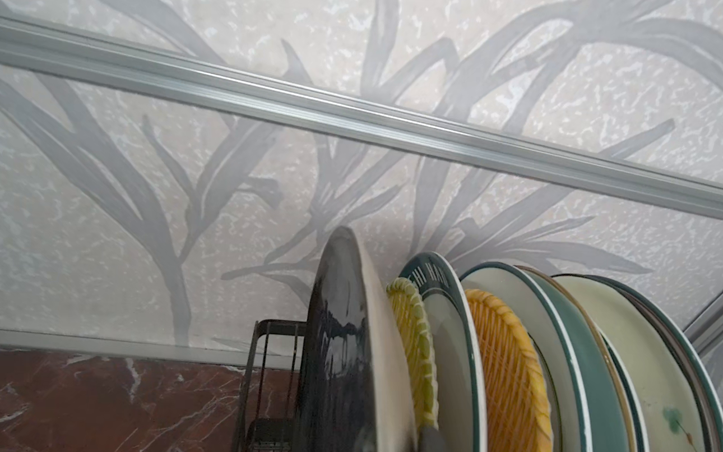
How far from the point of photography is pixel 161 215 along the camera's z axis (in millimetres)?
474

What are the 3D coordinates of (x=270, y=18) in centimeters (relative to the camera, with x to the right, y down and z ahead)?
(-7.9, -17.4, 35.1)

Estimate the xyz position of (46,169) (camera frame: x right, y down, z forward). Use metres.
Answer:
(-0.334, -0.057, 0.439)

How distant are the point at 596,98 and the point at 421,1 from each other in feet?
0.696

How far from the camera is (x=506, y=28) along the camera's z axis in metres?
0.349

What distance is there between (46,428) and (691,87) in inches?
31.99

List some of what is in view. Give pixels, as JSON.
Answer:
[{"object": "black plate", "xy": [336, 384]}]

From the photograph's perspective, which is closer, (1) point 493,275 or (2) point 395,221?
(1) point 493,275

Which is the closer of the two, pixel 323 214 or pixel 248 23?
pixel 248 23

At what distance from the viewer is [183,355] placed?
1.905 feet

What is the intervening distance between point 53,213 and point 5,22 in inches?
8.32

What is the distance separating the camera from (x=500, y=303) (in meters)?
0.242

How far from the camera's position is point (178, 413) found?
51.5 centimetres

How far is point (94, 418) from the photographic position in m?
0.496

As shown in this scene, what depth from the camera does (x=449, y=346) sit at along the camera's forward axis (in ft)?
0.620

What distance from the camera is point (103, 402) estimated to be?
20.12 inches

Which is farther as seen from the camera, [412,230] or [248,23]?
[412,230]

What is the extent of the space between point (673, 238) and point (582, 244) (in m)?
0.131
